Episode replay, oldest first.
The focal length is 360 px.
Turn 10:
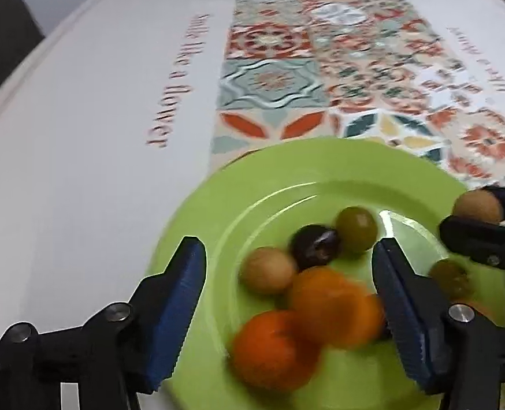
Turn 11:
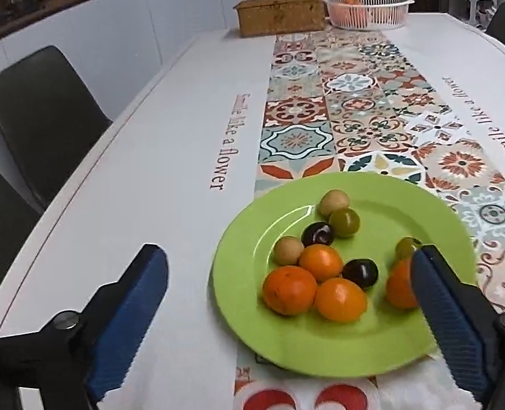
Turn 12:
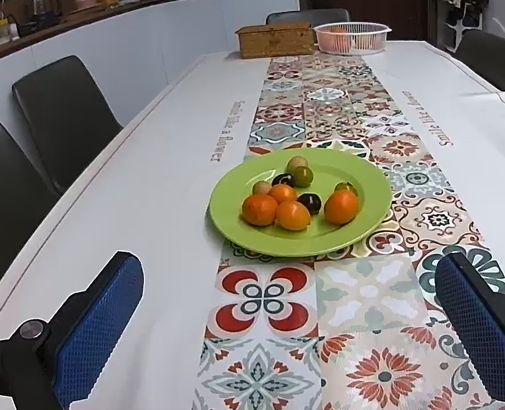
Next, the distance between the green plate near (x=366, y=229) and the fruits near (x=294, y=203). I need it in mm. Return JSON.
{"estimate_mm": 83}
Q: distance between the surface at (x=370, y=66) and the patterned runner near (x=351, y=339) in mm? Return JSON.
{"estimate_mm": 834}
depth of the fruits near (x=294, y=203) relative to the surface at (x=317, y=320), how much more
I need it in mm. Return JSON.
{"estimate_mm": 87}
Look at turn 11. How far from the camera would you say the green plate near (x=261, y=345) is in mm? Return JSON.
{"estimate_mm": 238}
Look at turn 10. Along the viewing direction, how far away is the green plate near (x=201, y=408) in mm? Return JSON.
{"estimate_mm": 144}
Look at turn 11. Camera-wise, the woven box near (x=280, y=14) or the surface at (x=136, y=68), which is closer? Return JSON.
{"estimate": "woven box near (x=280, y=14)"}
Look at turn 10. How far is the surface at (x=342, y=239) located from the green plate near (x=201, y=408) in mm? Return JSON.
{"estimate_mm": 119}
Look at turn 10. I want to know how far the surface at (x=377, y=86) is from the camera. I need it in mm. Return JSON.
{"estimate_mm": 326}
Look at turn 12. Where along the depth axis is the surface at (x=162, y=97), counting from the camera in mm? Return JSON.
{"estimate_mm": 895}
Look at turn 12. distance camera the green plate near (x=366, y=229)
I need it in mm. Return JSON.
{"estimate_mm": 355}
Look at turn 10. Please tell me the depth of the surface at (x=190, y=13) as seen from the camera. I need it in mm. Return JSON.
{"estimate_mm": 449}
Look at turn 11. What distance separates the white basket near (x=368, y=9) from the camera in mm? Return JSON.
{"estimate_mm": 795}
